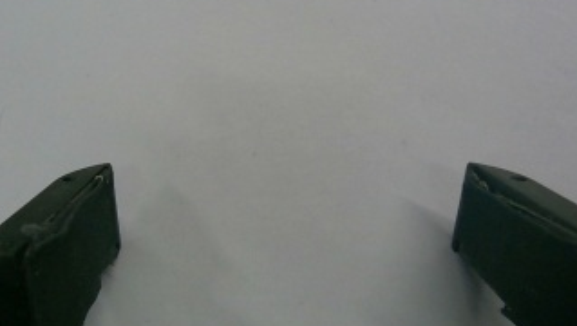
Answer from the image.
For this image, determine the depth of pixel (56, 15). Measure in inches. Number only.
5.8
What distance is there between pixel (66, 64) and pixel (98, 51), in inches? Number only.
0.5
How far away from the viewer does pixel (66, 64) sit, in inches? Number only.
5.3
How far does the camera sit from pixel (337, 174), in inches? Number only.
4.6
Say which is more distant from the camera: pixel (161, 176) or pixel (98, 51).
pixel (98, 51)
